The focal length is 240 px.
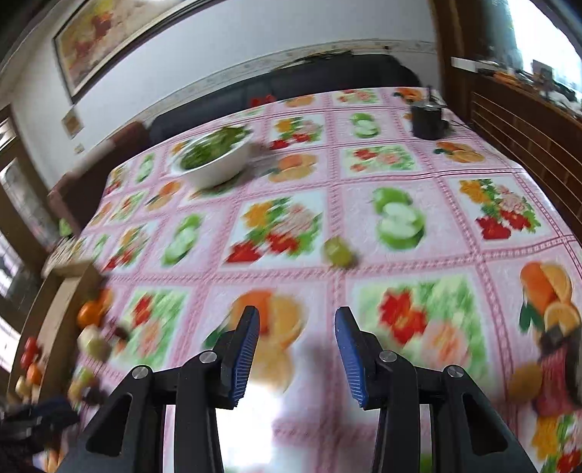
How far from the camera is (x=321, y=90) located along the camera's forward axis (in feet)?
3.79

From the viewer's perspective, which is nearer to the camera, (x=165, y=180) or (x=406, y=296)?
(x=406, y=296)

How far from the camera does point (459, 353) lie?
10.9cm

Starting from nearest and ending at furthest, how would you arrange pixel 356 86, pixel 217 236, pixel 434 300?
pixel 434 300 < pixel 217 236 < pixel 356 86

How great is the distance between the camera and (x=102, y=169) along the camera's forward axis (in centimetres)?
113.5

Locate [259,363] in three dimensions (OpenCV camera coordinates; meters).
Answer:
(-0.022, 0.087, 0.145)

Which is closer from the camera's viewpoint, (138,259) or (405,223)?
(405,223)

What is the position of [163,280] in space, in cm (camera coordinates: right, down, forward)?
(-14.2, 4.7, 23.0)

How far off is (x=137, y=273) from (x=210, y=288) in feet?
0.43

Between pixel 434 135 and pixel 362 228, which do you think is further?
pixel 434 135

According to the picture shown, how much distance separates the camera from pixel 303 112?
421mm

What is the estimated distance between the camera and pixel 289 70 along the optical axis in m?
1.19

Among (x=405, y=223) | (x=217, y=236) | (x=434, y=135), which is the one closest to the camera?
(x=405, y=223)

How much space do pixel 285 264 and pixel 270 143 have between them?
0.917 ft

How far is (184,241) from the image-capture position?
26.8 cm

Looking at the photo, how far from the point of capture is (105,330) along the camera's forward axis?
0.648 feet

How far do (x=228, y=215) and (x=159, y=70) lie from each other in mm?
1814

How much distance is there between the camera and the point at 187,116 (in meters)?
1.32

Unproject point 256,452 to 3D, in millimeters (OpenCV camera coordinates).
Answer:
(-22, 131, 97)

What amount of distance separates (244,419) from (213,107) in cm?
156.8

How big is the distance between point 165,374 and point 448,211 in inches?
9.83

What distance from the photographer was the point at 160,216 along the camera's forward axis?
33.4cm

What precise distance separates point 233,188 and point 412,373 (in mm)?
311
